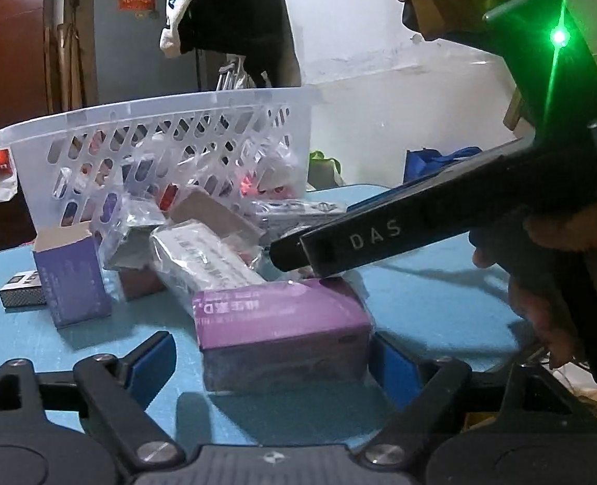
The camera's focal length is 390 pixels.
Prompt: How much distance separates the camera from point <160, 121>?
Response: 26 cm

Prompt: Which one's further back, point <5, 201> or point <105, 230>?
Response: Point <5, 201>

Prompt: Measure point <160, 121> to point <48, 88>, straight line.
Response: 237 cm

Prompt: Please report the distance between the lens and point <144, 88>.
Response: 247 cm

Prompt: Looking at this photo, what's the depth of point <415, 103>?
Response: 92 cm

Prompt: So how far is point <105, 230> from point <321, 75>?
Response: 118 cm

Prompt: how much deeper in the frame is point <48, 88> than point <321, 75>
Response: 64 cm

